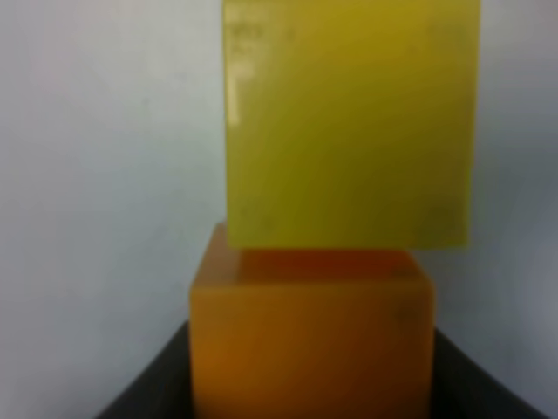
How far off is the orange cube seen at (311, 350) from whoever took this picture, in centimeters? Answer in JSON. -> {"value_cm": 9.2}
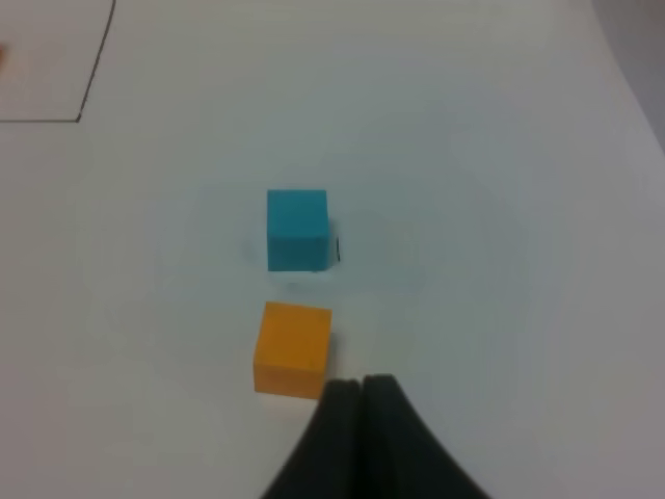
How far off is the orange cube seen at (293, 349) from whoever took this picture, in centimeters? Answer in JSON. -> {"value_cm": 35.5}
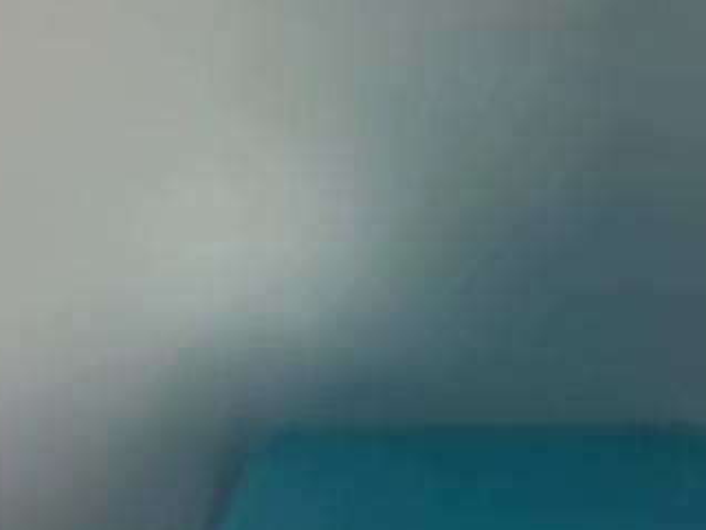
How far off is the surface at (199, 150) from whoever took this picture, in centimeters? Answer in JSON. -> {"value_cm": 12.7}
